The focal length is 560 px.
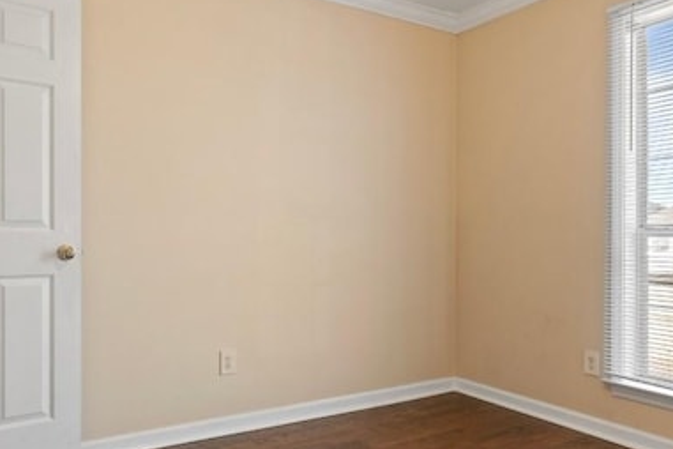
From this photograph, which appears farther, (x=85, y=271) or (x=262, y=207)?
(x=262, y=207)

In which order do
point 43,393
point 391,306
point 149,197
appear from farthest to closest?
point 391,306 > point 149,197 > point 43,393

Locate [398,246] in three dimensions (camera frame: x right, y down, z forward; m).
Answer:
(0.39, 0.14, 3.61)

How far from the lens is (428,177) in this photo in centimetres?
376

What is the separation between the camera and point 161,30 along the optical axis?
274 centimetres

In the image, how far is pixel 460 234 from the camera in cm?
384

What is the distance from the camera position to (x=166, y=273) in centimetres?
274

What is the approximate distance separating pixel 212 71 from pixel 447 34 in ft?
5.79

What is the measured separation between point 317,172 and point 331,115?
0.35 metres

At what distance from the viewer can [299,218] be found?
320 cm

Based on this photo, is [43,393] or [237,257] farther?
[237,257]

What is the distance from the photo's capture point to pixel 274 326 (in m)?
3.09

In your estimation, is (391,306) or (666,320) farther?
(391,306)

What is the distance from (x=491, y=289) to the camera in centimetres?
360

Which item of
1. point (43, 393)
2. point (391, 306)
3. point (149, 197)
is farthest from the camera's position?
point (391, 306)

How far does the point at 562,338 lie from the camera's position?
10.4 ft

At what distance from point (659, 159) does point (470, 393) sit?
1.81 meters

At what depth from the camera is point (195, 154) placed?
9.27ft

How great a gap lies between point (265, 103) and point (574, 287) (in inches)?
77.8

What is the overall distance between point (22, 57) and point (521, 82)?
8.79 feet

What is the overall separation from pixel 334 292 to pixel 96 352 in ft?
4.53

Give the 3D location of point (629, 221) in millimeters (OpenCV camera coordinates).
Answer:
(1488, -11, 2920)

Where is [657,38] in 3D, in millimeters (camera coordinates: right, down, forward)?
(1568, -910, 2840)
